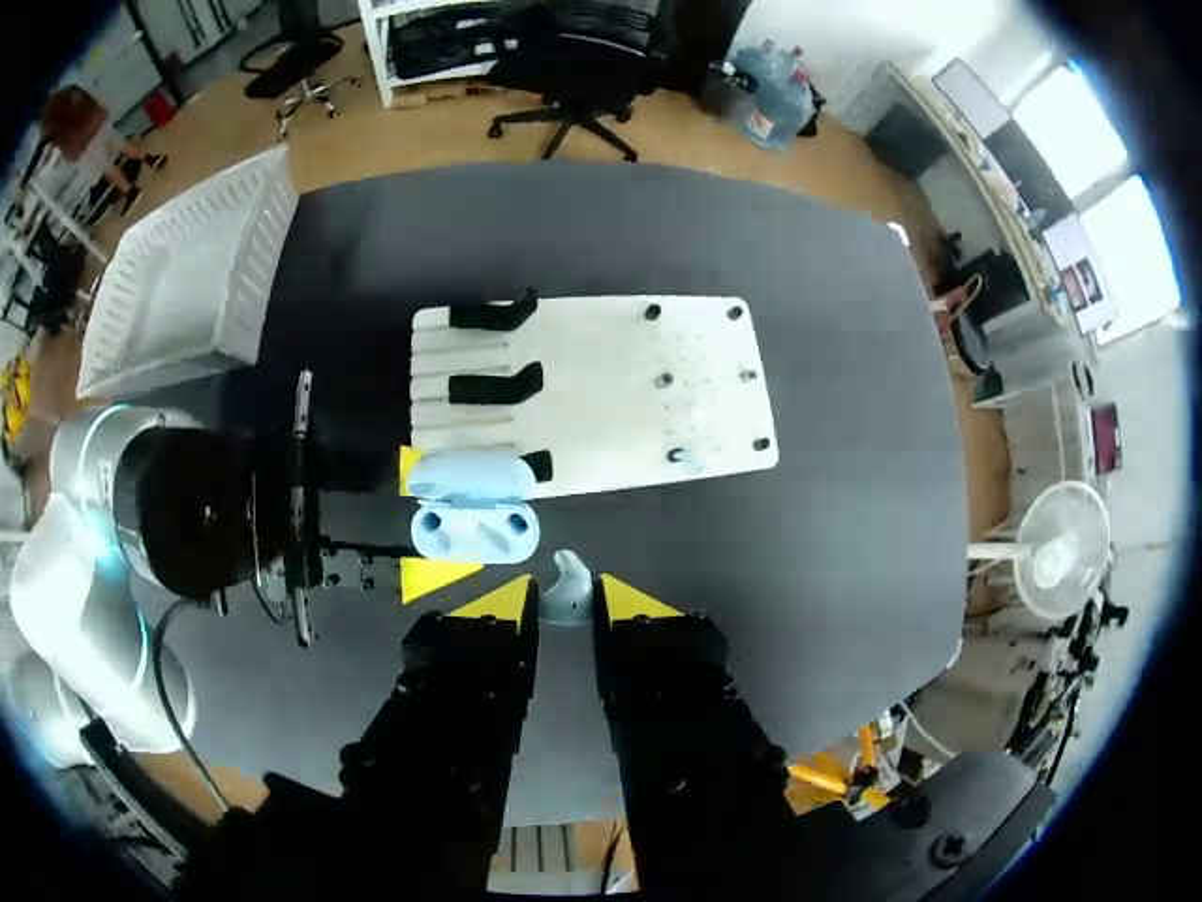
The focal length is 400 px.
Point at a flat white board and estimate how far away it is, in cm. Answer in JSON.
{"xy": [620, 376], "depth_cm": 31.0}
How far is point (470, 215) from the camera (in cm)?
32.9
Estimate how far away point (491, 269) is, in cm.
32.1
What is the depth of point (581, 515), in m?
0.295
